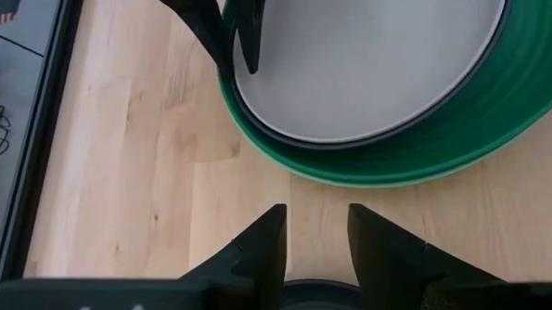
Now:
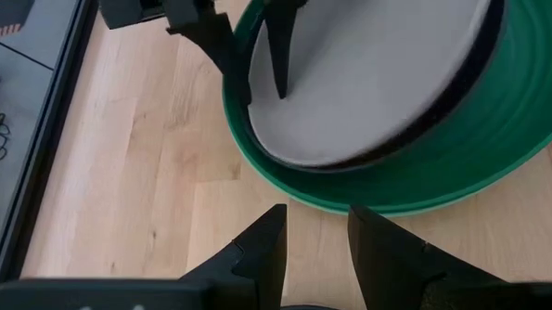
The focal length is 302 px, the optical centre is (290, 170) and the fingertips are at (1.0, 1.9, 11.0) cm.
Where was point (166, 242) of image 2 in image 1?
[168, 224]
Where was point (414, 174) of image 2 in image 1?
[418, 140]
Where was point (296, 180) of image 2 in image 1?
[296, 155]
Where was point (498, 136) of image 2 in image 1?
[505, 96]
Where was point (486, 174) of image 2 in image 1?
[493, 136]
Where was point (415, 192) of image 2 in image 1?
[420, 158]
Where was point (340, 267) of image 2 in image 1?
[344, 240]
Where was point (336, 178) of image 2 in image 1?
[337, 150]
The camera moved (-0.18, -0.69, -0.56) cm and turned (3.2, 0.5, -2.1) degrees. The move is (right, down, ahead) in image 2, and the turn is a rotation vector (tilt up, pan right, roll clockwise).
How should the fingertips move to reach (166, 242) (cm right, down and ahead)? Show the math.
Match in image 1: (168, 224)
Lens distortion: small
Corrected for the turn = (168, 224) rotated by (-3.2, -0.5, 2.1) degrees = (161, 237)
Disparity in x = 161 - 166 = -5 px, too small to triangulate
Depth ≈ 27.6 cm
Right of the camera = (x - centre x) * depth / focal length = (166 - 290) * 27.6 / 302 = -11.3 cm
Down from the camera = (y - centre y) * depth / focal length = (242 - 170) * 27.6 / 302 = 6.6 cm
From the fingertips = (right, down, depth) - fingertips = (-11.3, 6.6, 27.6) - (1.0, 1.9, 11.0) = (-12.3, 4.7, 16.6) cm
Would the fingertips close on that exact spot? no
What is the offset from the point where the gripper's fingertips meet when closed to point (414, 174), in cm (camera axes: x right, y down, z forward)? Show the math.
Match in image 1: (418, 140)
Lens distortion: small, but the point shifts too little to triangulate reliably
Depth ≈ 19.3 cm
Right of the camera = (x - centre x) * depth / focal length = (414 - 290) * 19.3 / 302 = 7.9 cm
Down from the camera = (y - centre y) * depth / focal length = (174 - 170) * 19.3 / 302 = 0.3 cm
From the fingertips = (right, down, depth) - fingertips = (7.9, 0.3, 19.3) - (1.0, 1.9, 11.0) = (6.9, -1.6, 8.3) cm
Would the fingertips close on that exact spot? no
